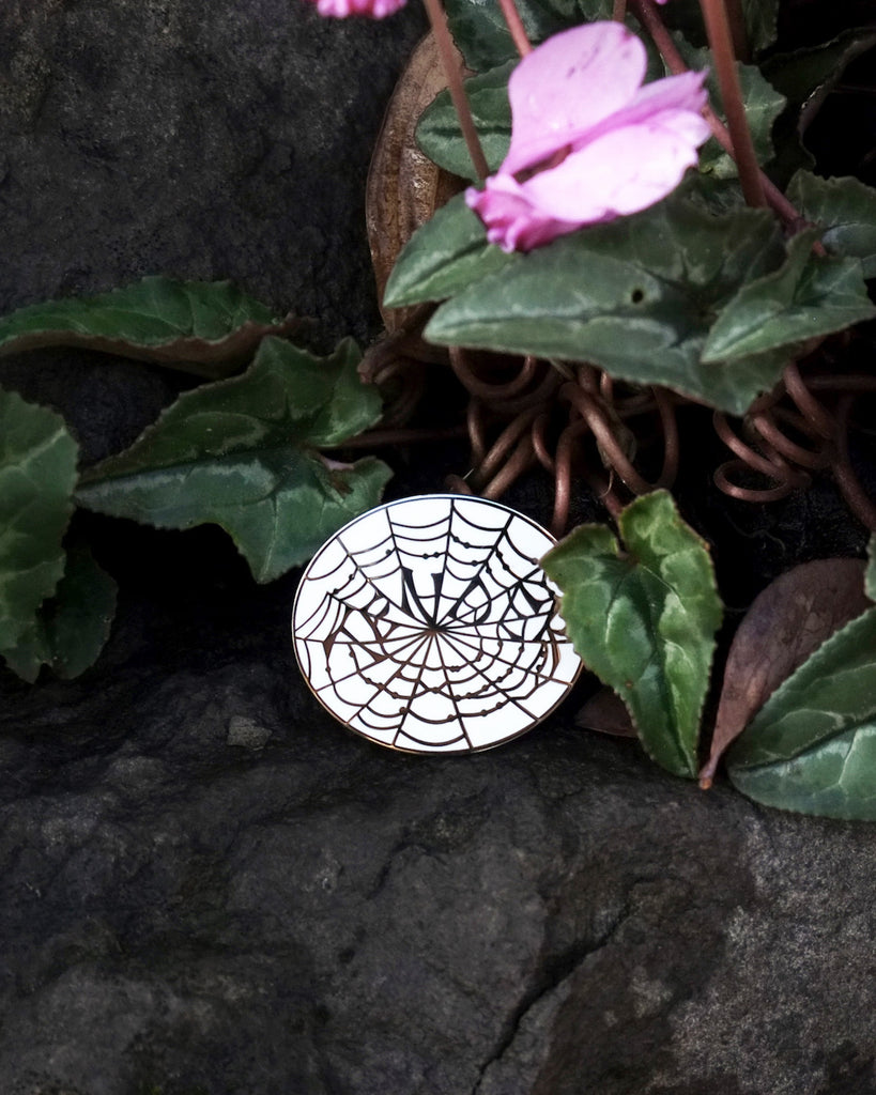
Between the green leaf seen at (629,302) and the round enamel pin, the greater distance from the camera belongs to the round enamel pin.
Between the pink petal seen at (619,171) and the withered leaf seen at (404,172), the greater distance from the camera belongs to the withered leaf.
To grasp the round enamel pin, the gripper must open about 32 millimeters.
